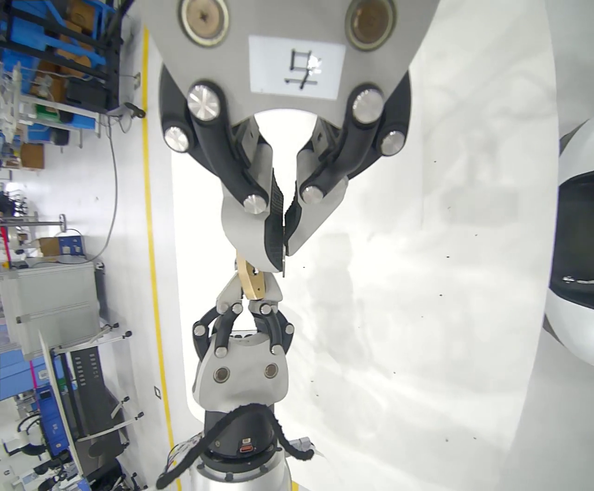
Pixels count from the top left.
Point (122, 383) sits 2.8 m from the camera.
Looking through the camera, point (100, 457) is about 2.9 m away.
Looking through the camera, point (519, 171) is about 0.2 m away.
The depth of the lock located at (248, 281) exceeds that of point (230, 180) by 0.1 m.
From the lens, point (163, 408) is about 2.3 m away.
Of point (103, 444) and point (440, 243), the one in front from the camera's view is point (440, 243).
